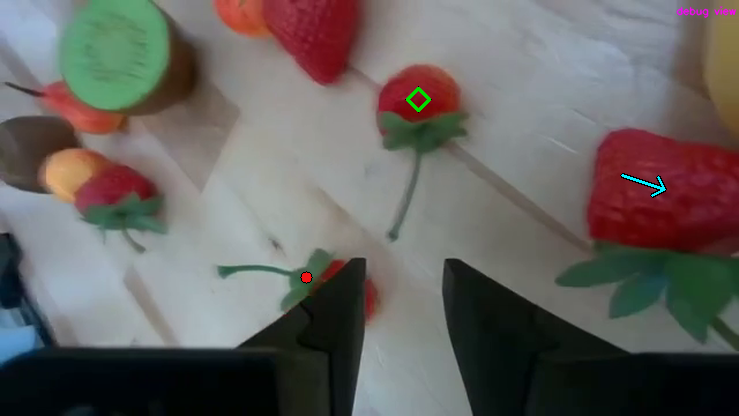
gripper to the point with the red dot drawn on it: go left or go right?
Left

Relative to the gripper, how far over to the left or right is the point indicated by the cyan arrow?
5 cm right

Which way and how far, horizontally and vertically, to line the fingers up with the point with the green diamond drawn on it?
0 cm right and 5 cm up

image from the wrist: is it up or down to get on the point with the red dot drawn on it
Down

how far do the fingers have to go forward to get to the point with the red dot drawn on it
~2 cm

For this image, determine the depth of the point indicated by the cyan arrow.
~7 cm

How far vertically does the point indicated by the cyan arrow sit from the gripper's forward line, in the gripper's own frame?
3 cm up

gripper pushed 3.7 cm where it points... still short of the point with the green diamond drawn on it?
Nope

